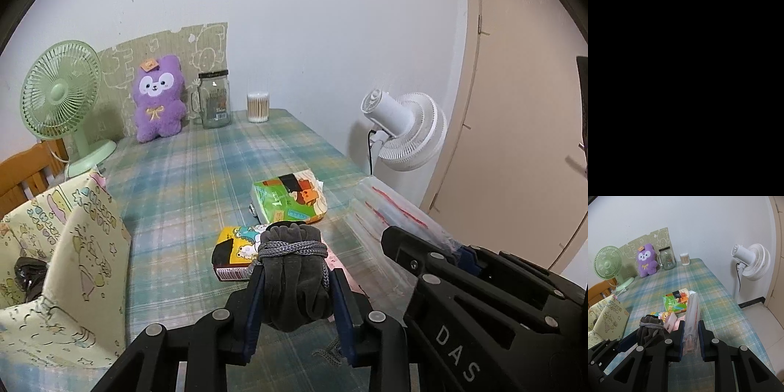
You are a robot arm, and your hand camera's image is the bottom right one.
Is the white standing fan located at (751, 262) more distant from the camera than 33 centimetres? Yes
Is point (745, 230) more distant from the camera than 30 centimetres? Yes
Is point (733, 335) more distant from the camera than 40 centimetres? No
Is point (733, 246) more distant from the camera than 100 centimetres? No
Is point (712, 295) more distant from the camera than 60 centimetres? No
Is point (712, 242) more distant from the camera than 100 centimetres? No
